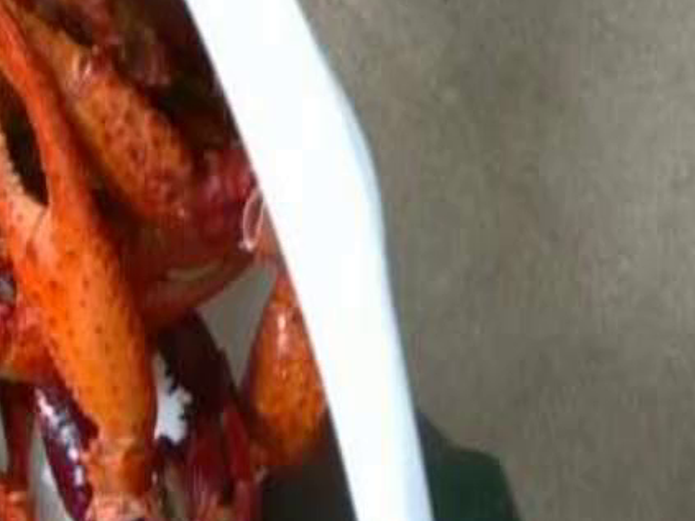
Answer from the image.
From this vantage point, how far off is the point at (579, 334)?
A. 64.1 inches
B. 29.2 inches
B.
From this vantage point, how far off is the point at (592, 462)?
A. 16.4 inches
B. 29.6 inches
B.
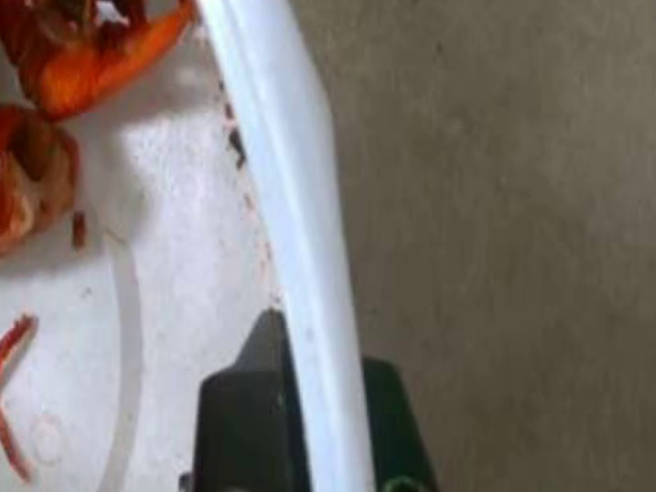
From this vantage point, how far off is the point at (476, 270)?
A. 29.8 inches
B. 16.8 inches
C. 52.8 inches
A.
From this vantage point, how far off is the point at (566, 429)?
A. 314.3 inches
B. 143.4 inches
C. 65.5 inches
D. 29.9 inches
D.
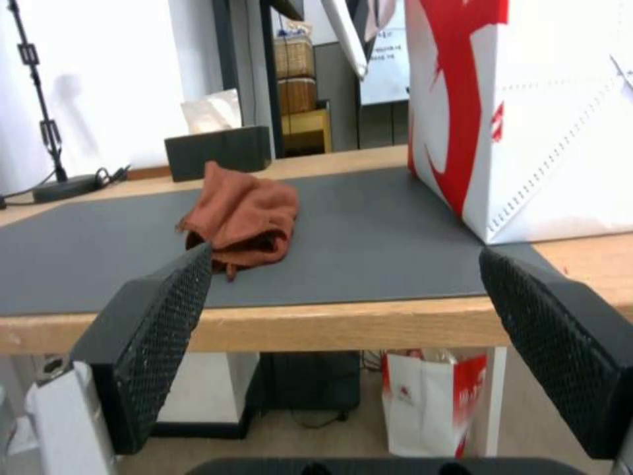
From this vantage point, how far off is the point at (243, 376)?
A. 48.1 inches
B. 92.2 inches
A.
From this vantage point, how far off is the point at (536, 425)?
A. 25.7 inches
B. 42.0 inches
B.
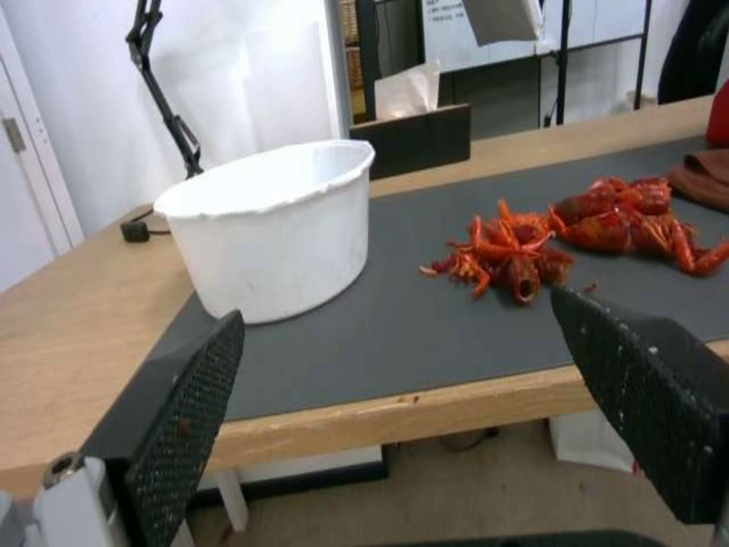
From this vantage point, how far off is the point at (318, 330)?
A. 12.3 inches
B. 1.9 inches
C. 3.5 inches
D. 6.5 inches
A.
From this vantage point, how far off is the point at (563, 465)?
A. 135.1 inches
B. 76.8 inches
C. 43.7 inches
C.
